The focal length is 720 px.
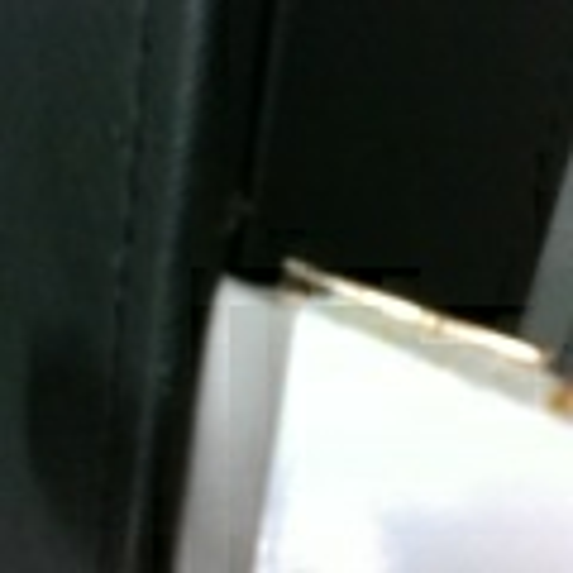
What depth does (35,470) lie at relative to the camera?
0.075 meters

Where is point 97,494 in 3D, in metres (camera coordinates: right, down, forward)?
(-0.019, 0.016, 0.064)

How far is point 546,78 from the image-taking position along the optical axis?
0.216 ft

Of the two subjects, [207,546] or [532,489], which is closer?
[532,489]

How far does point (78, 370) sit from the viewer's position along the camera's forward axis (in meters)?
0.064

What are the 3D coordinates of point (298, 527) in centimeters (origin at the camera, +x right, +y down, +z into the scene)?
(-0.1, 1.4, 4.6)

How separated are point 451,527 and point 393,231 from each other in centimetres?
2.9

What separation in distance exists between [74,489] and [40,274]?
2.0cm

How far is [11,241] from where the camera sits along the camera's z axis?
72mm

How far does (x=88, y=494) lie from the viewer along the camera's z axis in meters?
0.066

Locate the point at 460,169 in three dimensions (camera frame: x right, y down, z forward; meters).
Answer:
(0.013, -0.012, 0.063)

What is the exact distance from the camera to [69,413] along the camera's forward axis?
0.067 meters

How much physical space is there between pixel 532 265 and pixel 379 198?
0.025 meters

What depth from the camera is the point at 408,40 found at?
0.181 ft

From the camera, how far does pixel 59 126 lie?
61 mm

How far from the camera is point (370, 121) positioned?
56 mm

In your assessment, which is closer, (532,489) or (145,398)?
(532,489)

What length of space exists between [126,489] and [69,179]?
2.6 centimetres
